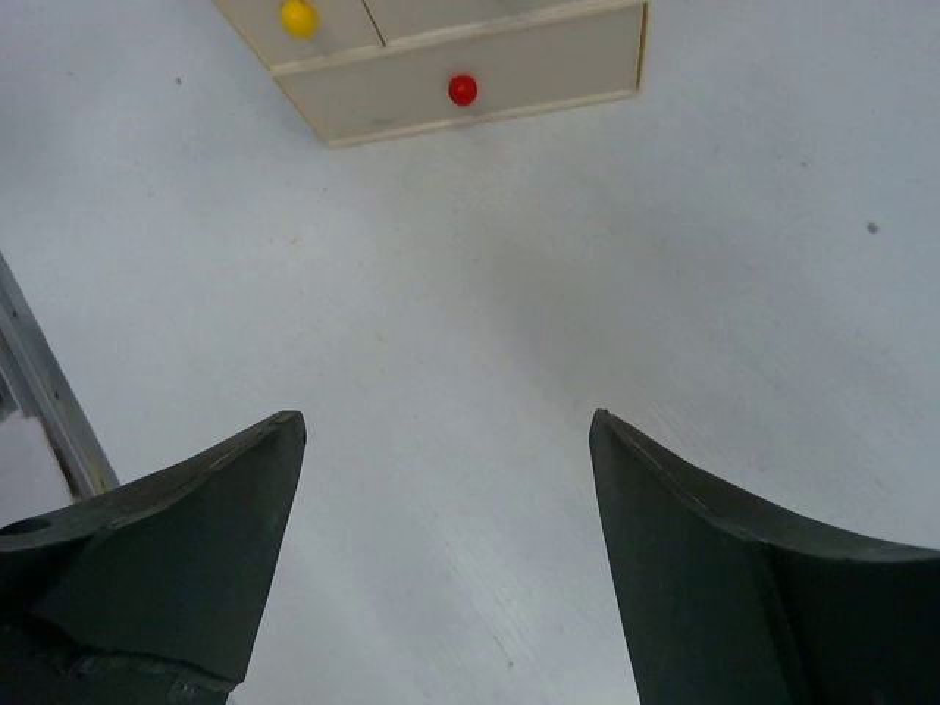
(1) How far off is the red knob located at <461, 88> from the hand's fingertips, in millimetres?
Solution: 287 millimetres
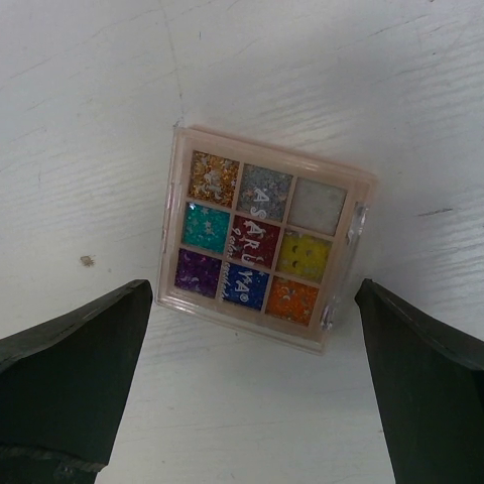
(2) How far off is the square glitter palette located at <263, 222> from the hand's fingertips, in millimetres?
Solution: 27 millimetres
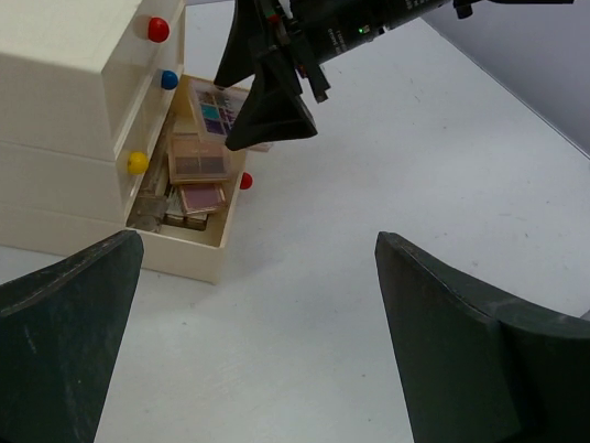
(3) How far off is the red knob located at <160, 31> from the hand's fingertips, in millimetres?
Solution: 255 millimetres
